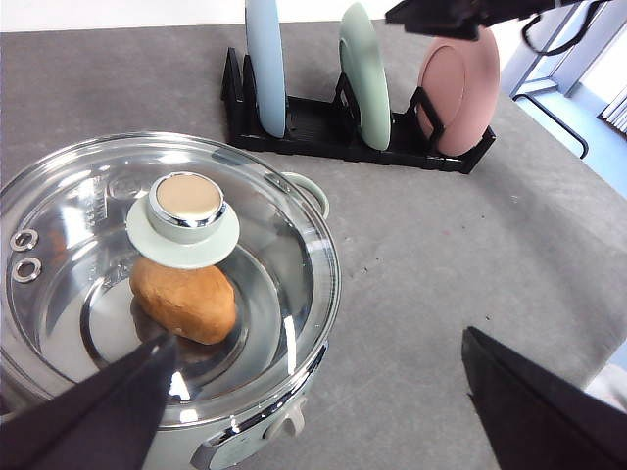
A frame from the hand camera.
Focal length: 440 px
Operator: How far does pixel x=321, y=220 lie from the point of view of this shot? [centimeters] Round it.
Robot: 39 cm.
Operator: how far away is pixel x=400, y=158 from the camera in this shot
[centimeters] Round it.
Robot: 70 cm.
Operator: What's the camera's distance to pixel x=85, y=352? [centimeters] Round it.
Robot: 36 cm.
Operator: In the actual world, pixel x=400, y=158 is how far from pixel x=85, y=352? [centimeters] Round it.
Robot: 51 cm.
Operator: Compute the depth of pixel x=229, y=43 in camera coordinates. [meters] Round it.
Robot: 0.78 m.
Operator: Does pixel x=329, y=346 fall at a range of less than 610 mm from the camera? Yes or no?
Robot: Yes.
